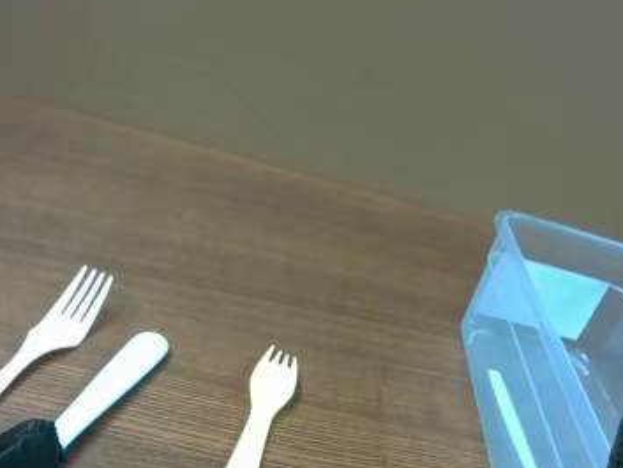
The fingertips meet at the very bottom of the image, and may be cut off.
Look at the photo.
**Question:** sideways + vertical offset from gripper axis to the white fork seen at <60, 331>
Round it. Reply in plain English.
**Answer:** To center the white fork seen at <60, 331> on the tool axis, the gripper moves 16 cm to the left and 12 cm down.

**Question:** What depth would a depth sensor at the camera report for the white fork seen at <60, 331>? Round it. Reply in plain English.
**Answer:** The estimated depth of the white fork seen at <60, 331> from the camera is 33 cm.

